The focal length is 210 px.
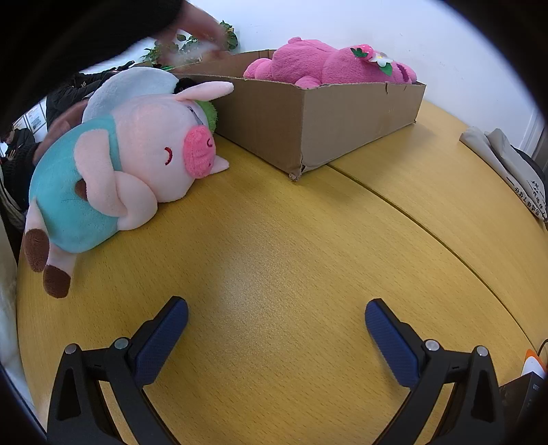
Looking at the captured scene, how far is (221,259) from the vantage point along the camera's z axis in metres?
0.129

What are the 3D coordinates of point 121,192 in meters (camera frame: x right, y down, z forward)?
(-0.102, -0.029, 0.110)

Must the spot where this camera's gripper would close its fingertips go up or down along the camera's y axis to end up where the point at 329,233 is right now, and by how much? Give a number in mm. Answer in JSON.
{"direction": "up", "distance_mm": 39}

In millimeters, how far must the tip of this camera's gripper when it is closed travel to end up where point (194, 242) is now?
65

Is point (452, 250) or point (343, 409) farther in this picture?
point (452, 250)

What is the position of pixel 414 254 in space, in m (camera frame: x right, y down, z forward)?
(0.104, 0.013, 0.132)

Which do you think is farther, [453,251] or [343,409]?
[453,251]

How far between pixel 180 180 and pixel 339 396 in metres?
0.174

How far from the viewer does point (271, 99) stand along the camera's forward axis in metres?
0.141

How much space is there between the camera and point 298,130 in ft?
0.476

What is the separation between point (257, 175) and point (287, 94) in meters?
0.075

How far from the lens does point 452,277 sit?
0.388ft

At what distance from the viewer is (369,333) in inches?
3.97

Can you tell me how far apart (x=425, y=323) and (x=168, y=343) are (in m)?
0.147

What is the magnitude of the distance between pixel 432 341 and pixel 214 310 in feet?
0.360

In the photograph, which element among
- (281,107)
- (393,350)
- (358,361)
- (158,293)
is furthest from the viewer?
(281,107)

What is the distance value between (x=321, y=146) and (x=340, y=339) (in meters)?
0.150

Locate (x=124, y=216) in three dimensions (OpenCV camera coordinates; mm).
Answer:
(-111, -15, 127)

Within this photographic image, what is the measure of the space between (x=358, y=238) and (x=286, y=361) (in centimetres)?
9.4

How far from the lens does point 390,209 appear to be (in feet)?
0.518

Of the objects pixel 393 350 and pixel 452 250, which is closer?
pixel 393 350

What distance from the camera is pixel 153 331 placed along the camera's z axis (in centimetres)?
7.2

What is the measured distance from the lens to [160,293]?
0.114 m

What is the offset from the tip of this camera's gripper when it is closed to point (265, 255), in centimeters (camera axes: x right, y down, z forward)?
(-0.7, -2.5, 0.2)

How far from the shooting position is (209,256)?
0.428 feet

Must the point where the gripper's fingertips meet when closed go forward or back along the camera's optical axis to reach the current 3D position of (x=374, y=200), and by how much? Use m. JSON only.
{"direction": "forward", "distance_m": 0.034}

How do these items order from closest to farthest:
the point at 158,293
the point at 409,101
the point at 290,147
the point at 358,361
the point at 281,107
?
the point at 358,361 → the point at 158,293 → the point at 281,107 → the point at 290,147 → the point at 409,101
